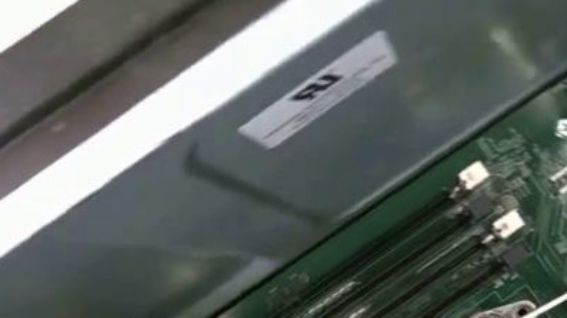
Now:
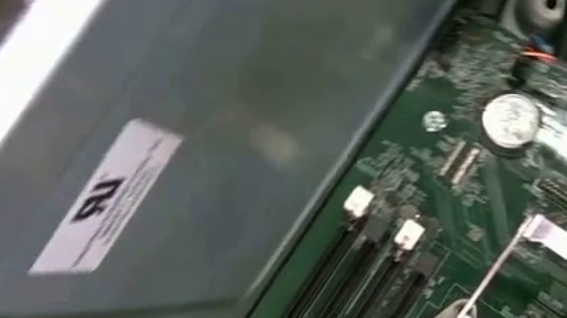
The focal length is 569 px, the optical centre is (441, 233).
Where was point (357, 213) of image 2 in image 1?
[468, 185]
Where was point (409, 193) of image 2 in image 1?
[516, 185]
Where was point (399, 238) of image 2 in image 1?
[498, 224]
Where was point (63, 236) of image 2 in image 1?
[277, 108]
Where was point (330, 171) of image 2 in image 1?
[452, 139]
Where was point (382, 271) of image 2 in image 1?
[464, 247]
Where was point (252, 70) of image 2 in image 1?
[472, 23]
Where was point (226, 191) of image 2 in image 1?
[386, 121]
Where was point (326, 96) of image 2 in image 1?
[496, 69]
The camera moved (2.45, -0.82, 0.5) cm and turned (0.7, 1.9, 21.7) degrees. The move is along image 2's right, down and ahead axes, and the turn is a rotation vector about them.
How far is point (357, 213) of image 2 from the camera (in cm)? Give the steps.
Same point in image 1: (468, 185)
Lens distortion: small
Corrected for the turn = (468, 185) rotated by (-0.7, -1.9, -21.7) degrees = (431, 189)
Shift in x = 431 - 357 = 74 px
Pixels from centre = 431 - 441 = -10 px
Depth = (focal length · move right - pixels from centre · move ahead) / shift = (569 · 2.45 - (-10) · 0.5) / 74 = (1394.05 - (-5)) / 74 = 1399.05 / 74 = 18.9 cm
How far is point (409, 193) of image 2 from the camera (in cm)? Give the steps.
Same point in image 1: (516, 185)
Lens distortion: small
Corrected for the turn = (516, 185) rotated by (-0.7, -1.9, -21.7) degrees = (476, 171)
Shift in x = 476 - 409 = 67 px
Pixels from centre = 476 - 441 = 35 px
Depth = (focal length · move right - pixels from centre · move ahead) / shift = (569 · 2.45 - 35 · 0.5) / 67 = (1394.05 - 17.5) / 67 = 1376.55 / 67 = 20.5 cm
